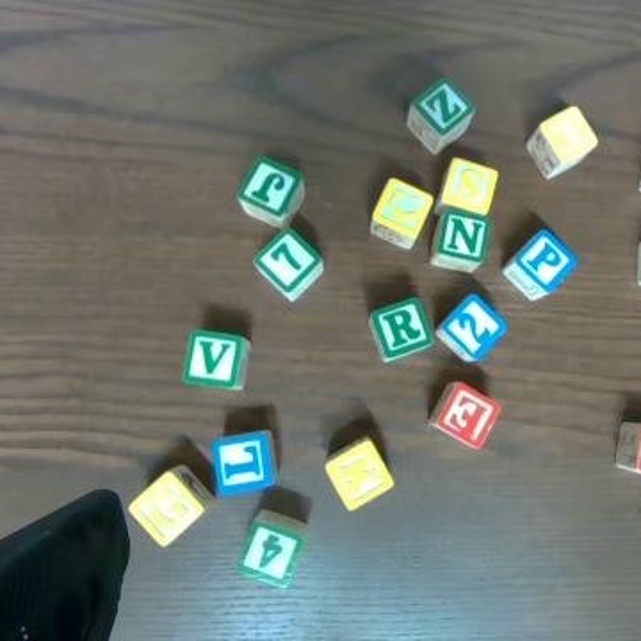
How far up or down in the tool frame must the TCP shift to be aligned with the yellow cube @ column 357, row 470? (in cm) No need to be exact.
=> down by 15
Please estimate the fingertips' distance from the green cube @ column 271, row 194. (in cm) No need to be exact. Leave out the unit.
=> 28
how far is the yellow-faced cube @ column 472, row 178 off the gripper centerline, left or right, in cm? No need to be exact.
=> right by 5
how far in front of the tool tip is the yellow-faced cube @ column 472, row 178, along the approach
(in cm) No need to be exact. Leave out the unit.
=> 29
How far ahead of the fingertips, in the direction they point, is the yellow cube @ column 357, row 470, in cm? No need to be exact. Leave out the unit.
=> 19
